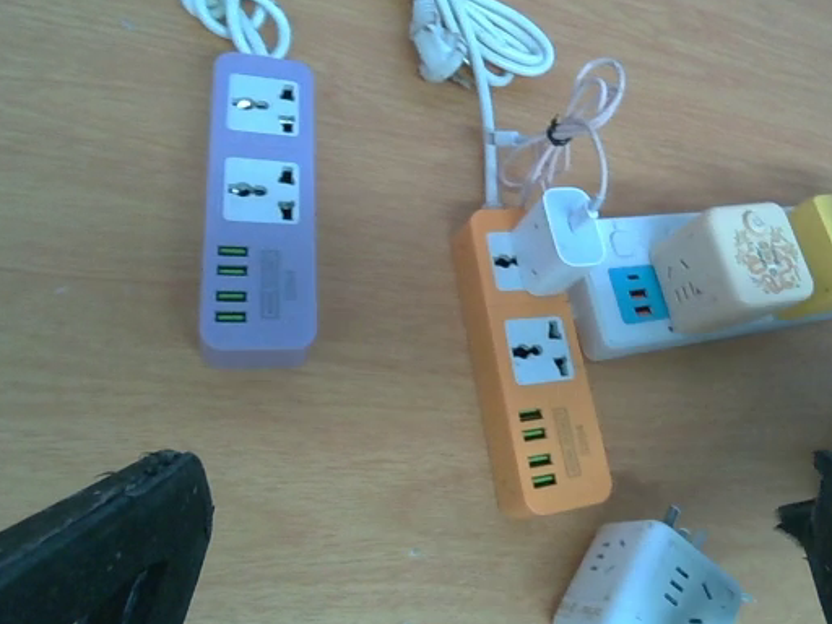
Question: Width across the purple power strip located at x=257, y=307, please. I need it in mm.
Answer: Looks like 47 millimeters.

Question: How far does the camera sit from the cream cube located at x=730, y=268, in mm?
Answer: Approximately 318 millimeters.

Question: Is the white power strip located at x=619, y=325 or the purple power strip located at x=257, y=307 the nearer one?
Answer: Going with the purple power strip.

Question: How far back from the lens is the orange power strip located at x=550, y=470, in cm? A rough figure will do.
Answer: 30 centimeters.

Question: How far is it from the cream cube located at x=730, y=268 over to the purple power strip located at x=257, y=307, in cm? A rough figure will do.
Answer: 23 centimeters

